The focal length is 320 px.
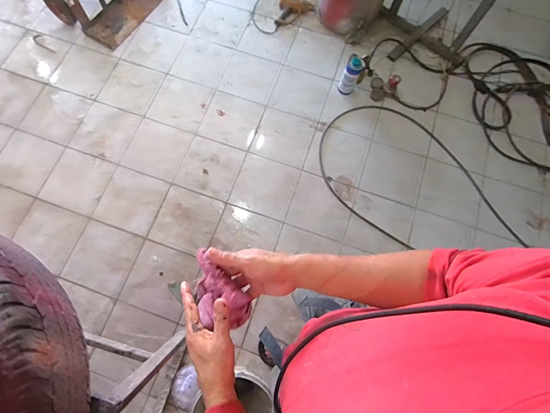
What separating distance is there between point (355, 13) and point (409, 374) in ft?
5.98

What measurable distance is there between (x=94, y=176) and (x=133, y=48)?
773 millimetres

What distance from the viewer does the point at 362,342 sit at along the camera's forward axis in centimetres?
37.4

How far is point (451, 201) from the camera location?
1.60 m

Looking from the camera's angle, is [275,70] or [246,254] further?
[275,70]

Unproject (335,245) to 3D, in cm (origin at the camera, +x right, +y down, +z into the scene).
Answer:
(28.3, 18.6, 152.3)

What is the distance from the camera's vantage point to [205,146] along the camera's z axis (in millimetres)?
1592

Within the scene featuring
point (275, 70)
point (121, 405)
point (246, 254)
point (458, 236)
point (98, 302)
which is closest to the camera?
point (246, 254)

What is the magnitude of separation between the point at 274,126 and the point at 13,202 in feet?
4.33

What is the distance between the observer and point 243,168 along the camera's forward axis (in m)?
1.58

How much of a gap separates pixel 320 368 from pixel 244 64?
170.5cm

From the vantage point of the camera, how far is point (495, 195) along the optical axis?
1.68 metres

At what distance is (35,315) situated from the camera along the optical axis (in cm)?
49.2

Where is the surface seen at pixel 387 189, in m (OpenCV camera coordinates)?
(0.557, -0.085, 1.610)

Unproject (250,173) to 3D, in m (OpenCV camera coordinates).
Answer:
(-0.126, -0.167, 1.583)

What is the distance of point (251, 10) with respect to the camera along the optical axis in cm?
186.4

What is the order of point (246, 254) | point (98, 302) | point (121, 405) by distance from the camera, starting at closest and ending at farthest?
point (246, 254) < point (121, 405) < point (98, 302)

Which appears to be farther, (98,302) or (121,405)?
(98,302)

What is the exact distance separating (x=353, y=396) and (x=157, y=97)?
170.2 centimetres

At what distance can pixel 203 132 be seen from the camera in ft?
5.28

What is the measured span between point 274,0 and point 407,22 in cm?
79.0

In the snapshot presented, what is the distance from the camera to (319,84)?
5.710 feet

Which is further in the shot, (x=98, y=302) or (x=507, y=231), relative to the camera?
(x=507, y=231)
